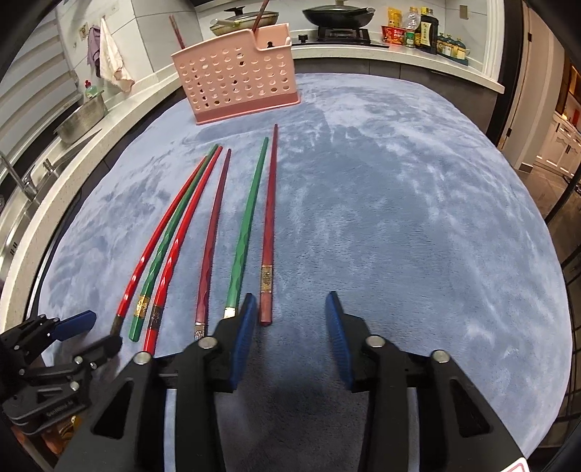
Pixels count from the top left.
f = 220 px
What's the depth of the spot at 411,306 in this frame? The spot at 411,306 sits about 12.2 cm away.
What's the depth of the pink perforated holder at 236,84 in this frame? The pink perforated holder at 236,84 sits about 27.2 cm away.
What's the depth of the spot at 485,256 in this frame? The spot at 485,256 sits about 12.7 cm away.
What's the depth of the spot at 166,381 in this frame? The spot at 166,381 sits about 6.3 cm away.
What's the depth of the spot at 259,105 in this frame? The spot at 259,105 sits about 30.7 cm away.
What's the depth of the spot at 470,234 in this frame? The spot at 470,234 sits about 13.9 cm away.
